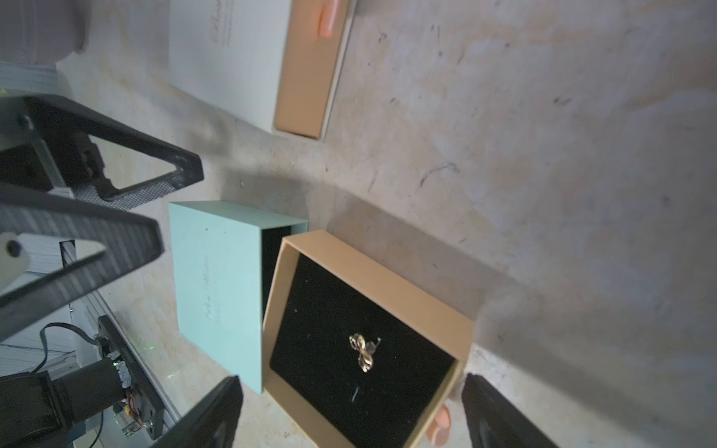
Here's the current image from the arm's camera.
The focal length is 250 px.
Q1. If the end effector should aim straight at the tan tray at (373, 268), what in-plane move is needed? No need to be exact.
A1. Right by 0.01 metres, up by 0.02 metres.

Q2. The mint-green box at (213, 263): left or right of the hand?
A2. Left.

Q3. What's the approach-axis offset to the mint-green box at (213, 263) from the fingertips? No need to be exact.
A3. 0.06 metres.

Q4. would 0.09 metres of forward travel leave the gripper short of the tan tray at (373, 268)
(Y/N)
A4. N.

